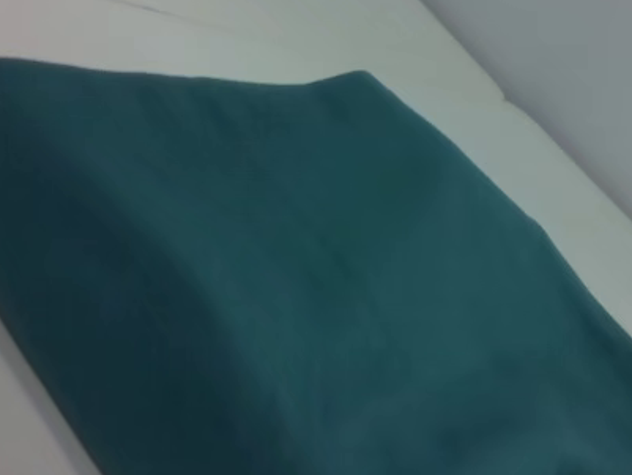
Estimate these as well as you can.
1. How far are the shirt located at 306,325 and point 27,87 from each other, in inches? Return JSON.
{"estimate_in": 4.1}
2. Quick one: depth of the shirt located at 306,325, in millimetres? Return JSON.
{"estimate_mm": 271}
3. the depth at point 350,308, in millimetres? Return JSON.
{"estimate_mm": 297}
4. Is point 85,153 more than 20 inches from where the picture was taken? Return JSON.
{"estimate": false}
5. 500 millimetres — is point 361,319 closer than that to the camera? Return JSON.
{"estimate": true}
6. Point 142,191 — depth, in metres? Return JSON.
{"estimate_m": 0.267}
